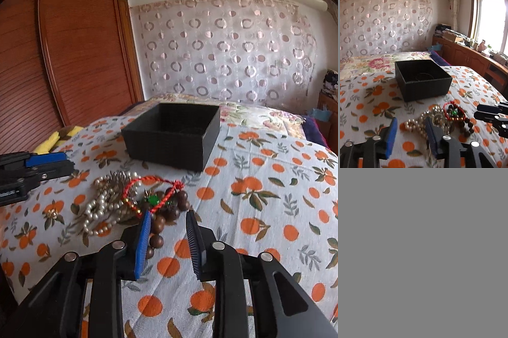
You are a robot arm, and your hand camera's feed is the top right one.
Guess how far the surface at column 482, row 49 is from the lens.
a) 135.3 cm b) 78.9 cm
a

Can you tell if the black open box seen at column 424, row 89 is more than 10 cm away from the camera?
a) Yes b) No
a

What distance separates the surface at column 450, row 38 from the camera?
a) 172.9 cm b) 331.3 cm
a

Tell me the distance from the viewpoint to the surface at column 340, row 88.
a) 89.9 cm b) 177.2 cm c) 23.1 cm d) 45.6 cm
c

